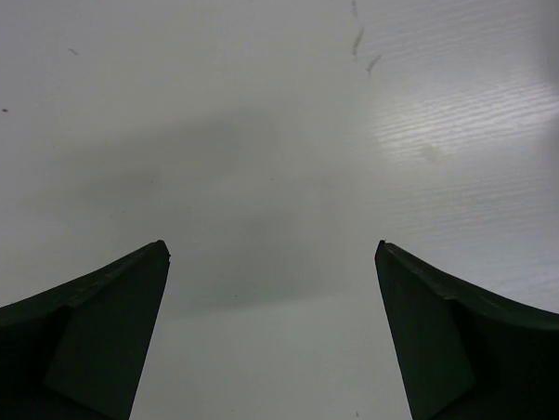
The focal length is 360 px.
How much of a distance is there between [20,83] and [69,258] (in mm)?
136

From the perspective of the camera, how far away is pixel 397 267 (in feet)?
0.402

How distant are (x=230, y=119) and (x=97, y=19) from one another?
117 millimetres

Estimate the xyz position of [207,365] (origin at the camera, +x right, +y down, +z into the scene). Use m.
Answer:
(-0.058, 0.124, 0.293)

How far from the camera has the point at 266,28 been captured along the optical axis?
240 mm

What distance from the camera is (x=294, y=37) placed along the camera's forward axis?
0.785ft

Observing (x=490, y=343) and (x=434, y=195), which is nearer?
(x=490, y=343)

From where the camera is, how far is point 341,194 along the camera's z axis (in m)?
0.254

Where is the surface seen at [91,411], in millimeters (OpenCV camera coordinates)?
(-48, 51, 93)

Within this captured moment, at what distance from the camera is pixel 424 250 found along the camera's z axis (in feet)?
0.832

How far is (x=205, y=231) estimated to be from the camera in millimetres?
272

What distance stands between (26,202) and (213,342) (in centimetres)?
18.3

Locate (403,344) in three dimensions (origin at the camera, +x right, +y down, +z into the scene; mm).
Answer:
(40, 44, 118)

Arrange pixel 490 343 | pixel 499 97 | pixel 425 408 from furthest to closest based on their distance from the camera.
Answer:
pixel 499 97
pixel 425 408
pixel 490 343

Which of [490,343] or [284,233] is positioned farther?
[284,233]

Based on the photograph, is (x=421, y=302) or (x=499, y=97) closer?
(x=421, y=302)

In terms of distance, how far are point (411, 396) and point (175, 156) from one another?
215mm

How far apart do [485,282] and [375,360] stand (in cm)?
9.7

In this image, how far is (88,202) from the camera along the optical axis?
0.917 ft

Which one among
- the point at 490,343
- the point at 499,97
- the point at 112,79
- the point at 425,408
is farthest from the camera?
the point at 112,79

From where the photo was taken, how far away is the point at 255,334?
28.2 cm

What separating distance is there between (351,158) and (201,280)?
0.471 feet

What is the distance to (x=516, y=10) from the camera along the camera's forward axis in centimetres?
21.9
